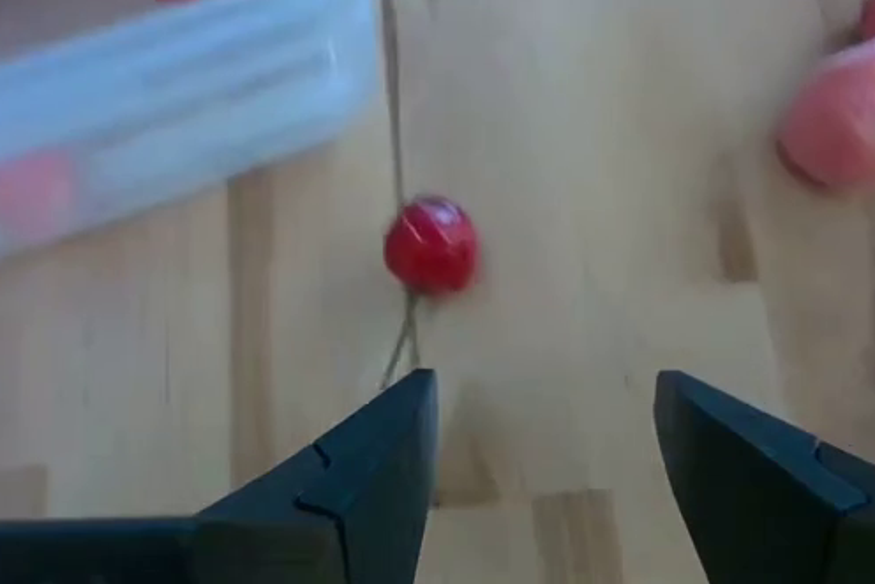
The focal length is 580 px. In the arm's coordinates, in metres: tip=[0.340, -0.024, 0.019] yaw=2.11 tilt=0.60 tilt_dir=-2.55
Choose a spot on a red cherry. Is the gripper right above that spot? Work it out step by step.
Red cherry: at (433, 237)
Spot straight below the gripper: (556, 401)
Error right in the picture: about -0.027 m
Error up in the picture: about 0.033 m
Picture right, in the arm's axes = (cos(yaw), sin(yaw)) = (cos(2.11), sin(2.11)) = (-0.513, 0.858)
Picture up, in the arm's axes = (-sin(yaw), cos(yaw)) = (-0.858, -0.513)
Move = error right * picture right + error up * picture up = -0.027 * (-0.513, 0.858) + 0.033 * (-0.858, -0.513) = (-0.014, -0.040) m
New position = tip + move = (0.340, -0.024) + (-0.014, -0.040) = (0.326, -0.064) m
Length of the move = sqrt((-0.014)^2 + (-0.040)^2) = 0.042 m
Lined up (within 0.02 m)? 0.042 >= 0.02, so no
